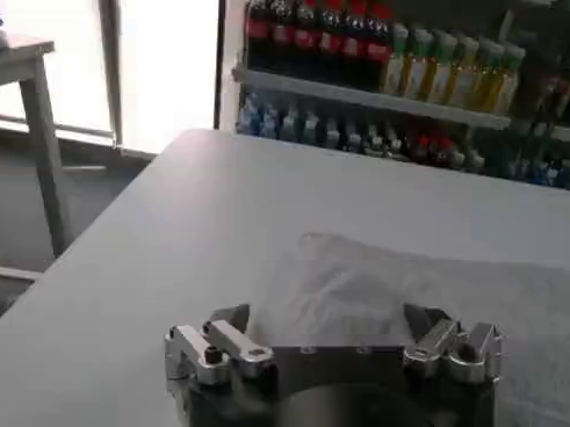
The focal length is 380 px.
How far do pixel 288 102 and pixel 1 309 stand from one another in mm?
1161

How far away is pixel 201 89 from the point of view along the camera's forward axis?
6.185 feet

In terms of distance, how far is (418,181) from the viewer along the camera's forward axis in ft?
1.510

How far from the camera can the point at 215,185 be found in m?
0.384

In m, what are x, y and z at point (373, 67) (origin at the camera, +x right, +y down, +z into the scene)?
(0.271, -0.447, 1.165)

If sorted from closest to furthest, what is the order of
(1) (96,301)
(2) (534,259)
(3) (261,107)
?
1. (1) (96,301)
2. (2) (534,259)
3. (3) (261,107)

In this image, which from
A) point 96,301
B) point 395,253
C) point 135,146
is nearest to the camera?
point 96,301

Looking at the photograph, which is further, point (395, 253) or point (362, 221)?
point (362, 221)

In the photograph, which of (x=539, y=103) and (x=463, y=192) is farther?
(x=539, y=103)

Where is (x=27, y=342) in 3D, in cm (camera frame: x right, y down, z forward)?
(-13.3, 6.7, 20.3)

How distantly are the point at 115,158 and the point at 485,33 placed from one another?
6.067ft

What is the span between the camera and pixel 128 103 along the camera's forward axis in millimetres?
1959

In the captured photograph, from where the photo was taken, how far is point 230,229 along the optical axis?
0.322m

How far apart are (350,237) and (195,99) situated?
1754 millimetres

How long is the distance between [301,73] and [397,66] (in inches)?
11.55

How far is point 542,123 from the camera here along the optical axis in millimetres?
1092

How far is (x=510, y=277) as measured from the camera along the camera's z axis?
29.9 cm

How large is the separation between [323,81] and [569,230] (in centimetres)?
90.1

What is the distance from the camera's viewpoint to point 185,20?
5.714 feet

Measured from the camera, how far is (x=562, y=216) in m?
0.437

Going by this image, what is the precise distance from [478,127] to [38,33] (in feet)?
6.552

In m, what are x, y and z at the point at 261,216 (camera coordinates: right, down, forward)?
(-0.020, 0.003, 0.345)
